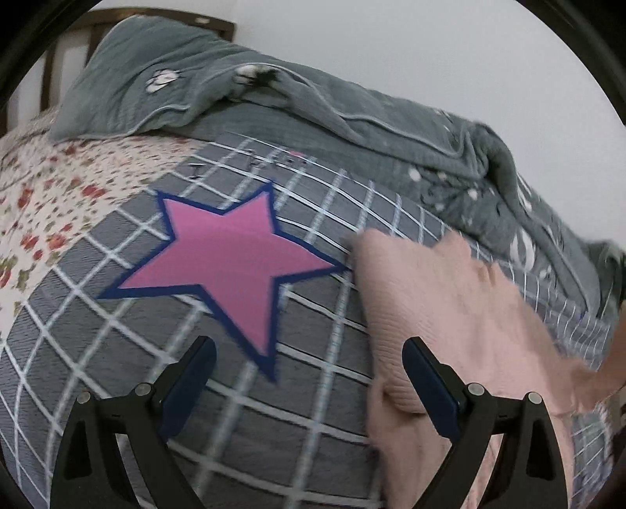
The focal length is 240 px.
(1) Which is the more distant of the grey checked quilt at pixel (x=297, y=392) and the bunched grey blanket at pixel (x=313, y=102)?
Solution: the bunched grey blanket
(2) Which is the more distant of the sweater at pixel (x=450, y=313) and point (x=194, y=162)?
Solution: point (x=194, y=162)
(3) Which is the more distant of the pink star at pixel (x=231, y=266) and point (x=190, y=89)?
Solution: point (x=190, y=89)
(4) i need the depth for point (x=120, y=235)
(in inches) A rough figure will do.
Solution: about 6 in
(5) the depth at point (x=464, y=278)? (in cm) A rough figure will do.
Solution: about 25 cm
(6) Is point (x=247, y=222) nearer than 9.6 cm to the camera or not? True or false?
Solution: false
